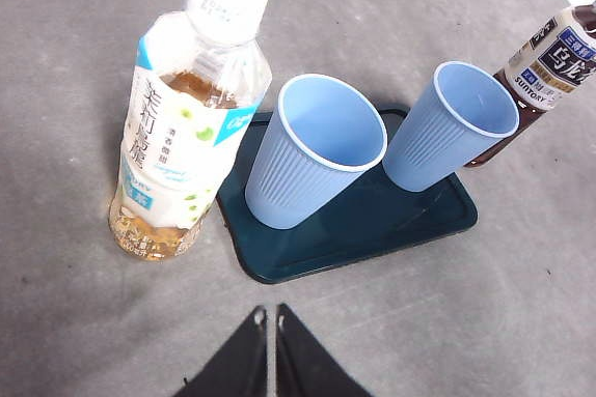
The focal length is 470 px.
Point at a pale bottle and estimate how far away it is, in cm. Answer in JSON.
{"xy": [183, 122], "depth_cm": 21.3}
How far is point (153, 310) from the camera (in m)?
0.321
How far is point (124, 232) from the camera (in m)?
0.315
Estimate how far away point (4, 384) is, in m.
0.270
